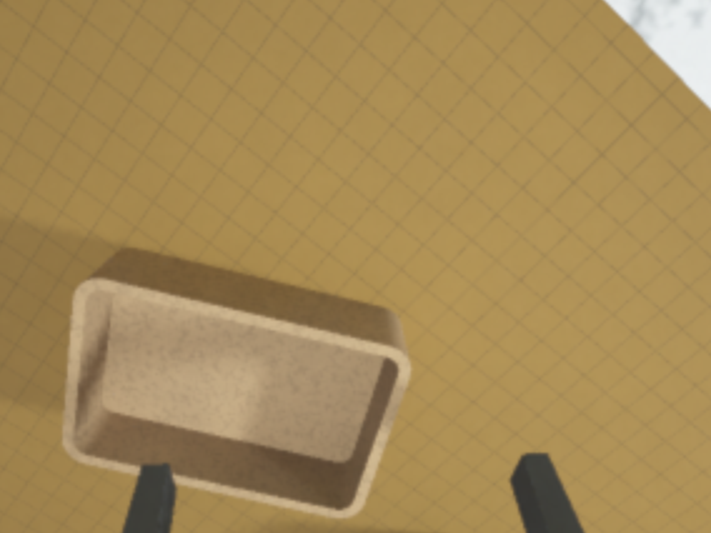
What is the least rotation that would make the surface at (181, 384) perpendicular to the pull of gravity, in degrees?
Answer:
Approximately 0 deg
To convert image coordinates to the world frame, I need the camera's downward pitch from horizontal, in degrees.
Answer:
Approximately 70 deg
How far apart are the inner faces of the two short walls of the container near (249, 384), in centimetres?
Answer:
Approximately 7.6 cm
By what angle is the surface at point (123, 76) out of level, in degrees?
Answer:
Approximately 0 deg
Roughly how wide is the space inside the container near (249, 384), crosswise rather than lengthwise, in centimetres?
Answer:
Approximately 4.9 cm
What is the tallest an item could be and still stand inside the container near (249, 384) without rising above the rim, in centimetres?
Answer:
Approximately 2.0 cm
